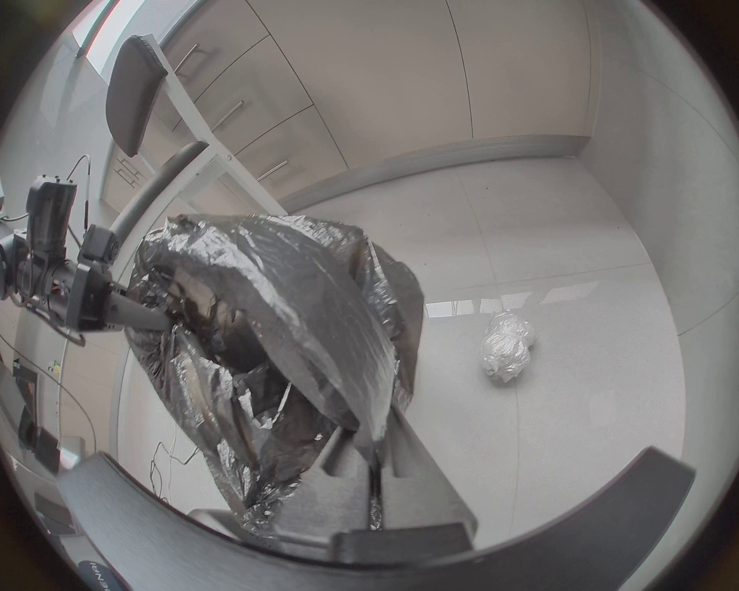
depth at the point at (450, 140) (mm): 447
depth at the point at (430, 390) (mm): 329
depth at the point at (460, 403) (mm): 299
depth at the point at (525, 281) (mm): 342
depth at the point at (243, 150) (mm): 475
